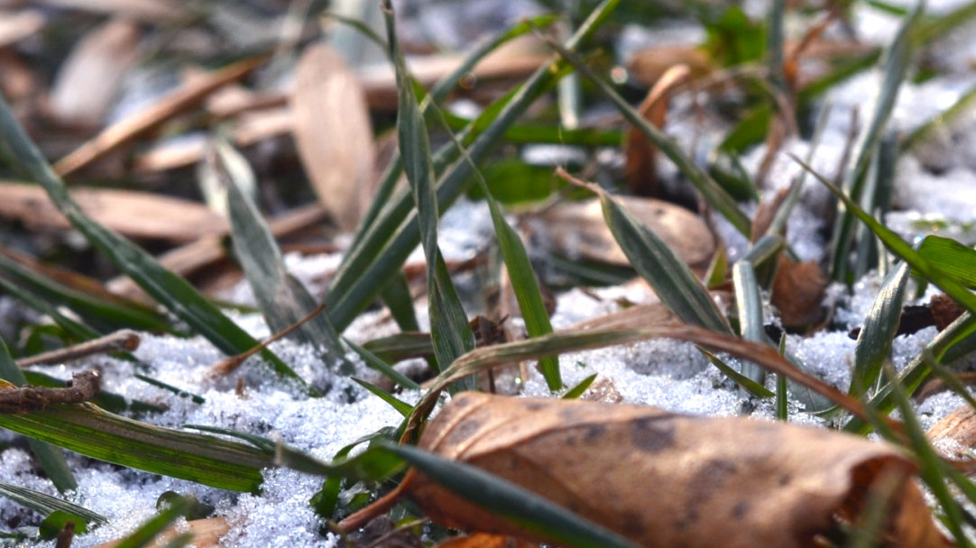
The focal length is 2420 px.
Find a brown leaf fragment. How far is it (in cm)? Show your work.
Location: (686, 483)
Opposite edges: (423, 441), (935, 529)
Span in the image = sqrt((935 - 423)**2 + (529 - 441)**2) = 520 px
Physical span ~ 6.5 cm
Distance from the camera = focal length * physical span / span in the image = 2420 * 6.5 / 520 = 30.2 cm
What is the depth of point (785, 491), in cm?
29.2
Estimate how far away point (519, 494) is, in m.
0.304
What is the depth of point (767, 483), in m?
0.295
